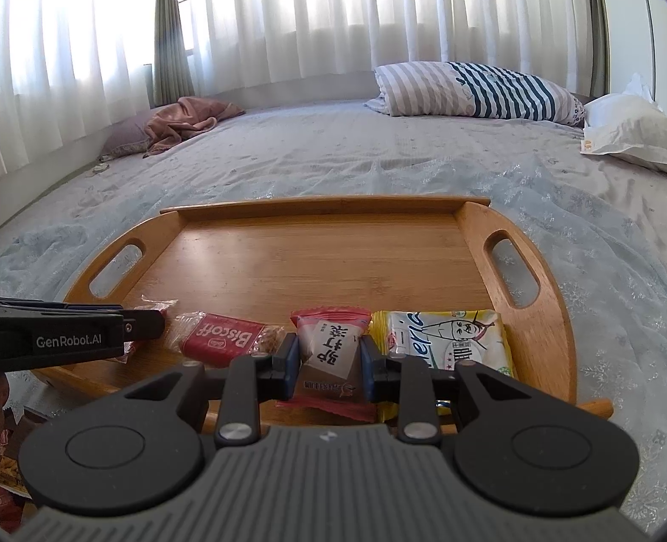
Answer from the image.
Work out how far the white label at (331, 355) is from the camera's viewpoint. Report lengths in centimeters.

Depth: 12.8 centimeters.

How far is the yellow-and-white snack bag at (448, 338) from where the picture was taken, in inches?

Somewhere near 6.3 inches.

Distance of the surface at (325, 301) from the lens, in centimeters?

It's roughly 21.6 centimeters from the lens.

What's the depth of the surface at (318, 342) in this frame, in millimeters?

Its depth is about 133 millimeters.

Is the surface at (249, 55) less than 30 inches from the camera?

No

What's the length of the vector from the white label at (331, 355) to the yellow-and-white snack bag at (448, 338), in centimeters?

The distance is about 6.9 centimeters.

